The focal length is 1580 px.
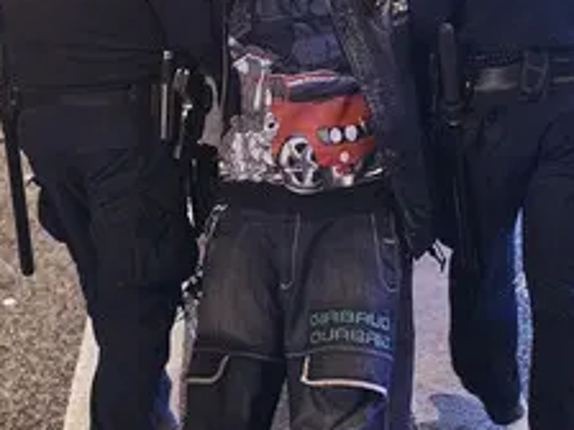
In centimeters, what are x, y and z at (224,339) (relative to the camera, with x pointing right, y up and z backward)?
(-15, -30, -380)

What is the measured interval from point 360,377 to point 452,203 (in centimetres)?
78

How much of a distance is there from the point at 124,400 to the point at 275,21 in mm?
1087

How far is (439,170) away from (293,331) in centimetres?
72

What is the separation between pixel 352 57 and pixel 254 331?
70 cm

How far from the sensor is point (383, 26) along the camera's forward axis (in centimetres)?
382

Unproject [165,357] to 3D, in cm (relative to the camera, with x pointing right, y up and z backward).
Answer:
(-33, -38, -430)

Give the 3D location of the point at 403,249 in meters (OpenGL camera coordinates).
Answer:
(0.29, -0.09, -3.95)

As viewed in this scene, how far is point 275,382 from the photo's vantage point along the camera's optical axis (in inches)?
153

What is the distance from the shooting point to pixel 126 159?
4059mm

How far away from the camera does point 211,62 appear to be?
13.0 feet

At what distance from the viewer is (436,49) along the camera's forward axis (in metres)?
4.05

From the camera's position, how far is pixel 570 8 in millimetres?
4096

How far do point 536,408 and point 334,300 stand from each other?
81 cm

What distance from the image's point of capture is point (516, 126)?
163 inches

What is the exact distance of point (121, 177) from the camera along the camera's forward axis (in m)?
4.06

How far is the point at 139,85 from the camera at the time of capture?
4.08 meters

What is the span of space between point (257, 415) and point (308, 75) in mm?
828
